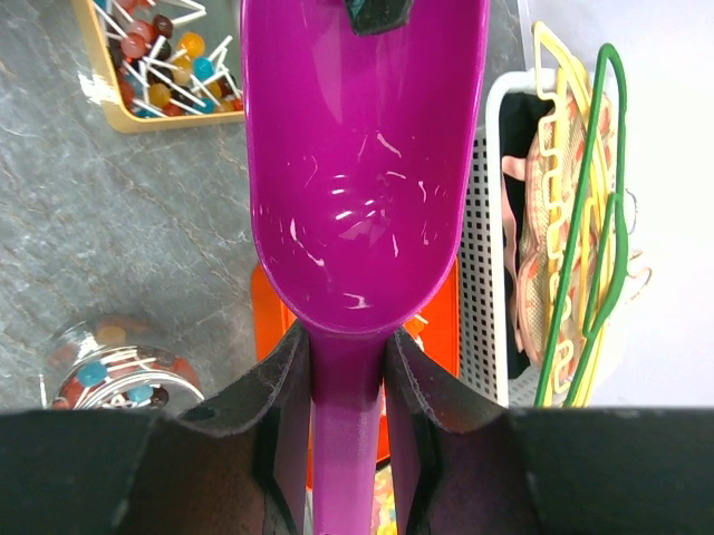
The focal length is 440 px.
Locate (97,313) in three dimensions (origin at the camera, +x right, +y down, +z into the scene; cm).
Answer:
(-17.2, 3.0, 28.9)

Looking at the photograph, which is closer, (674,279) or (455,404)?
(455,404)

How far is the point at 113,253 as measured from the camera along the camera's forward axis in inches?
11.42

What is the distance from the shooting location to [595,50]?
0.490 m

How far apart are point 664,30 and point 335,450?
1.748ft

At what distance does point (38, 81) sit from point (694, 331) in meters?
0.685

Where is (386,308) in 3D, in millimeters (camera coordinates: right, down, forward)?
(9, 11, 122)

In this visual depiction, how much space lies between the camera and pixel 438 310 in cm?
43.9

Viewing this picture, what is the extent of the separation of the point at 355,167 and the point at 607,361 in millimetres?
540

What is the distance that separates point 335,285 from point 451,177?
0.144 feet

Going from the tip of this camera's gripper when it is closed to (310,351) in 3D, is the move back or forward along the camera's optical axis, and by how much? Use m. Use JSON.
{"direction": "back", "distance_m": 0.027}

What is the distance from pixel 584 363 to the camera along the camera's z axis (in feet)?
1.476

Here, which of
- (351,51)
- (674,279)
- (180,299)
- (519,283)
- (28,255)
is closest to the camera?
(351,51)

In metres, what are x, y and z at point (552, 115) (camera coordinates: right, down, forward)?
(0.171, -0.132, 0.374)

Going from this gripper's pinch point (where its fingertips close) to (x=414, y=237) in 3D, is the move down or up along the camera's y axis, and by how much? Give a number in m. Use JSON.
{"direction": "up", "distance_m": 0.029}

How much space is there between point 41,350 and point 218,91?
0.678ft

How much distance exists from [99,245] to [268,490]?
275 millimetres

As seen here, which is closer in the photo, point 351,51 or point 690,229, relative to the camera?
point 351,51

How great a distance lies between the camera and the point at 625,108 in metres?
0.437

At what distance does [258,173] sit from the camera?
11.7 centimetres

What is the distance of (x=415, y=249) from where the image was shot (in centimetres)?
12.4

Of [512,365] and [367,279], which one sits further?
[512,365]

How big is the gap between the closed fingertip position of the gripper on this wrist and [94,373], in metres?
0.166

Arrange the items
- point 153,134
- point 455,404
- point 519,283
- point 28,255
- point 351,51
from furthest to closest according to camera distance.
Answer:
point 519,283 → point 153,134 → point 28,255 → point 351,51 → point 455,404

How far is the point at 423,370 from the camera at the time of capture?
0.098 metres

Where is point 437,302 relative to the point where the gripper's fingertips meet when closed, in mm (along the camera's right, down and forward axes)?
(85, 14, 290)

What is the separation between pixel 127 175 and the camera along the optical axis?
29.0 centimetres
